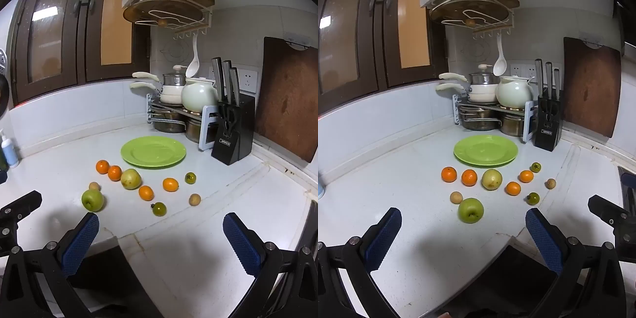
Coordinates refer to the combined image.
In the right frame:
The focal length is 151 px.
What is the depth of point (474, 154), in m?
0.51
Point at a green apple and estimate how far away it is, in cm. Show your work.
Pixel: (471, 210)
Opposite edges: (458, 208), (484, 212)
Span in the image = √((484 - 458)² + (212 - 208)²) = 26 px
Actual span ≈ 5.0 cm
Depth = focal length · actual span / span in the image = 151 · 5.0 / 26 = 29.0 cm
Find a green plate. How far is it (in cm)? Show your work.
Pixel: (486, 149)
Opposite edges: (453, 150), (518, 150)
Span in the image = 518 - 453 = 65 px
Actual span ≈ 22.1 cm
Depth = focal length · actual span / span in the image = 151 · 22.1 / 65 = 51.3 cm
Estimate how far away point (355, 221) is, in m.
0.29
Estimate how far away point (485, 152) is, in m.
0.52
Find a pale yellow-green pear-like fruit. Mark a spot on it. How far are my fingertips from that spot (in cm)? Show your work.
Where the fingertips would meet: at (463, 205), depth ≈ 13.1 cm
Pale yellow-green pear-like fruit: at (492, 179), depth ≈ 34.2 cm
Ahead = object depth - fingertip depth = 34.2 - 13.1 = 21.1 cm
Right of the fingertips ≈ 6.5 cm
Down from the fingertips ≈ -0.4 cm
Distance = √(ahead² + right² + down²) = √(21.1² + 6.5² + (-0.4)²) = 22.1 cm
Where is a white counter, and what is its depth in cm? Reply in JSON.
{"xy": [392, 186], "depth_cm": 40.0}
